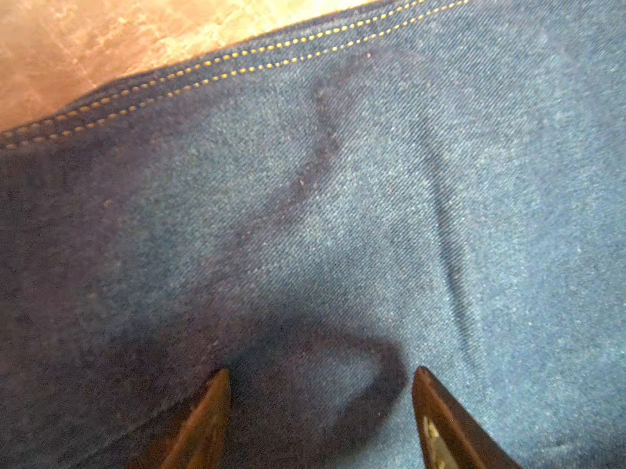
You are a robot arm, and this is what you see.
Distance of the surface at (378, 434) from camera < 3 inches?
no
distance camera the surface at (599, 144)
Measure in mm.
108
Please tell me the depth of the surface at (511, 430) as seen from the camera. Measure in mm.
108
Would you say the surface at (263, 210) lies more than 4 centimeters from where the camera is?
yes
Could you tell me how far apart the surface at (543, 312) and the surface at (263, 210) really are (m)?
0.121
